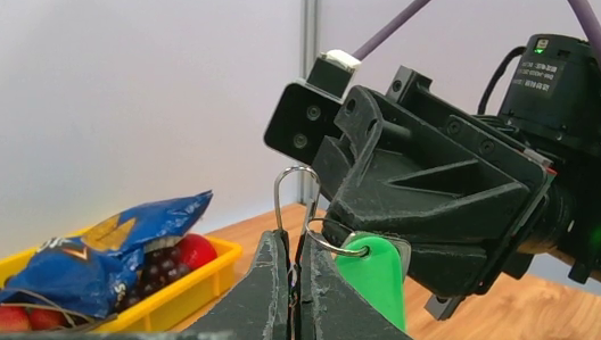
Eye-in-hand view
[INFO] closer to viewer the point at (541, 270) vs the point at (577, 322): point at (577, 322)
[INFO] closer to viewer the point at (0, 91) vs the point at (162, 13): point at (0, 91)
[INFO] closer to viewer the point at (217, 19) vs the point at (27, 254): point at (27, 254)
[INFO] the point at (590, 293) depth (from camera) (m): 0.710
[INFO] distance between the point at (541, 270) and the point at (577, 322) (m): 0.169
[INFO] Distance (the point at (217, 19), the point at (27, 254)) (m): 0.492
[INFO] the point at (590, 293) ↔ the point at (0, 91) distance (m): 0.865
